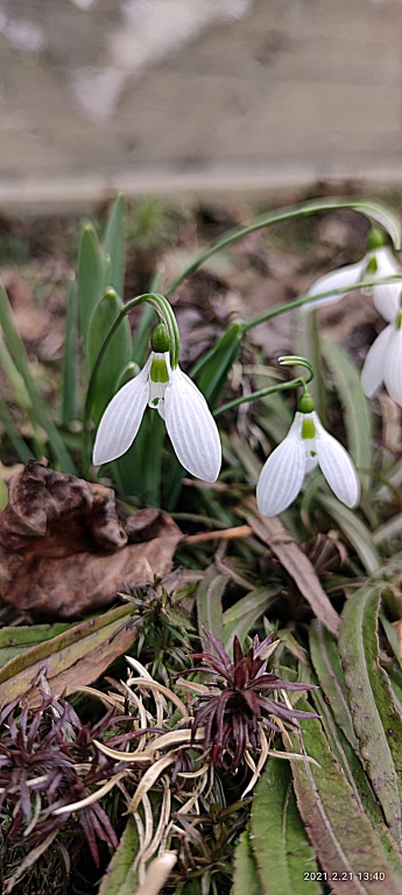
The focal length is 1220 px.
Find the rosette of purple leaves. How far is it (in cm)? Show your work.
Location: (240, 700)
Edge pixels: (233, 770), (255, 636)
Size in the image = sqrt((255 - 233)^2 + (770 - 636)^2) = 136 px
Real size: about 2.5 cm
Distance = focal length * real size / size in the image = 1220 * 2.5 / 136 = 22.4 cm
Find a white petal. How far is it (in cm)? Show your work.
Location: (191, 428)
Edge pixels: (174, 370), (209, 480)
Size in the image = sqrt((209 - 174)^2 + (480 - 370)^2) = 115 px
Real size: about 2.3 cm
Distance = focal length * real size / size in the image = 1220 * 2.3 / 115 = 24.4 cm
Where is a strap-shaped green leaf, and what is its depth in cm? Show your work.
Location: (351, 406)
Edge pixels: (329, 339), (368, 485)
Size in the image = sqrt((368 - 329)^2 + (485 - 339)^2) = 151 px
Real size: about 4.1 cm
Distance = focal length * real size / size in the image = 1220 * 4.1 / 151 = 33.1 cm
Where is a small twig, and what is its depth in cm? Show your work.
Location: (219, 535)
Edge pixels: (182, 541), (252, 530)
Size in the image = sqrt((252 - 182)^2 + (541 - 530)^2) = 71 px
Real size: about 1.7 cm
Distance = focal length * real size / size in the image = 1220 * 1.7 / 71 = 29.2 cm
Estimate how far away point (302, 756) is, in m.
0.234
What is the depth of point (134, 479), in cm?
30.4
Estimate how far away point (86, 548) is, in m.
0.277
